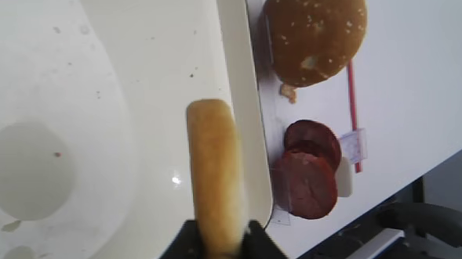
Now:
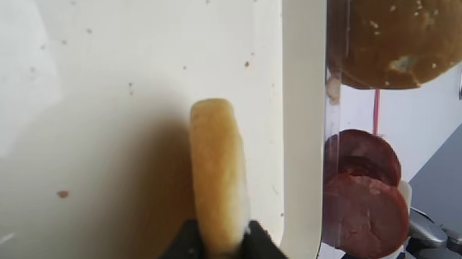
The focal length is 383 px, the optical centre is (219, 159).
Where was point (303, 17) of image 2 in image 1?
[234, 38]
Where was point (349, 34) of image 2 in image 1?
[271, 46]
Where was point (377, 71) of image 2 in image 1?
[295, 71]
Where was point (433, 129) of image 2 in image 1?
[450, 126]
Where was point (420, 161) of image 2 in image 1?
[435, 157]
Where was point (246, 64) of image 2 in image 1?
[191, 76]
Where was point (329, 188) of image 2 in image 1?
[277, 164]
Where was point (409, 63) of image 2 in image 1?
[313, 62]
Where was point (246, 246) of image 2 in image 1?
on the gripper
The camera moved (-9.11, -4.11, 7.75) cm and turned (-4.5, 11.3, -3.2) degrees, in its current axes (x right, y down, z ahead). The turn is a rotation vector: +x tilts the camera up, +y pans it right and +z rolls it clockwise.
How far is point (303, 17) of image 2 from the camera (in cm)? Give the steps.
Same point in image 1: (234, 38)
Lens distortion: small
Corrected for the turn = (234, 38) rotated by (4.5, -11.3, 3.2) degrees = (165, 1)
Shift in x = 165 − 303 = -138 px
Pixels from centre = 165 − 219 = -54 px
Depth = (focal length × move right − pixels from centre × move ahead) ÷ shift = (383 × (-9.11) − (-54) × 7.75) ÷ (-138) = (-3489.13 − (-418.5)) ÷ (-138) = -3070.63 ÷ (-138) = 22.3 cm
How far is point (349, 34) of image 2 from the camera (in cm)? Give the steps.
Same point in image 1: (271, 46)
Lens distortion: small
Corrected for the turn = (271, 46) rotated by (4.5, -11.3, 3.2) degrees = (203, 15)
Shift in x = 203 − 349 = -146 px
Pixels from centre = 203 − 219 = -16 px
Depth = (focal length × move right − pixels from centre × move ahead) ÷ shift = (383 × (-9.11) − (-16) × 7.75) ÷ (-146) = (-3489.13 − (-124)) ÷ (-146) = -3365.13 ÷ (-146) = 23.0 cm
